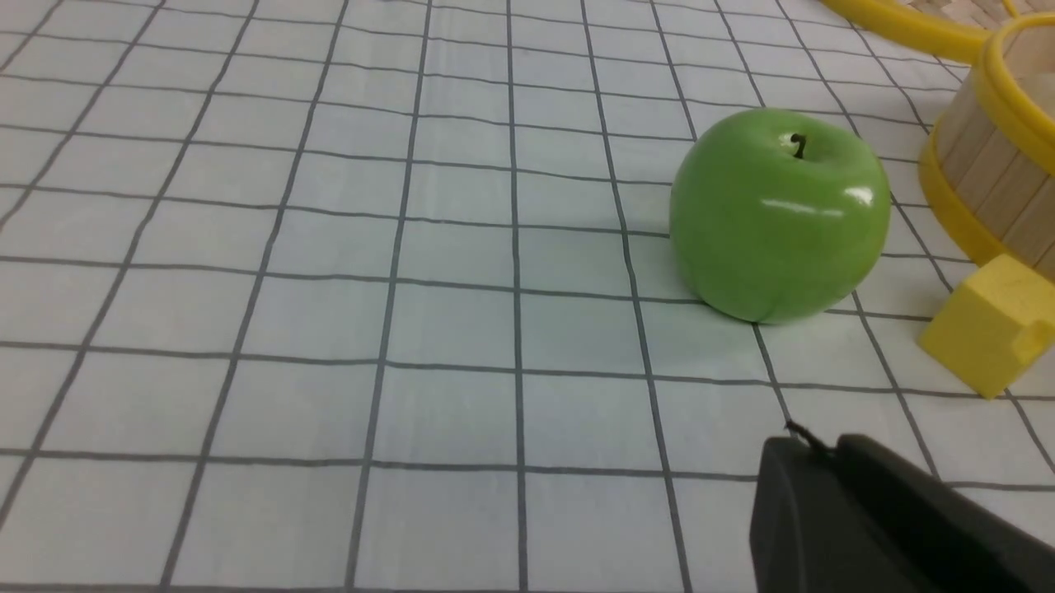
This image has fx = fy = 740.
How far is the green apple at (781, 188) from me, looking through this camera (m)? 0.250
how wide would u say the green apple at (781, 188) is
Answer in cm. 7.6
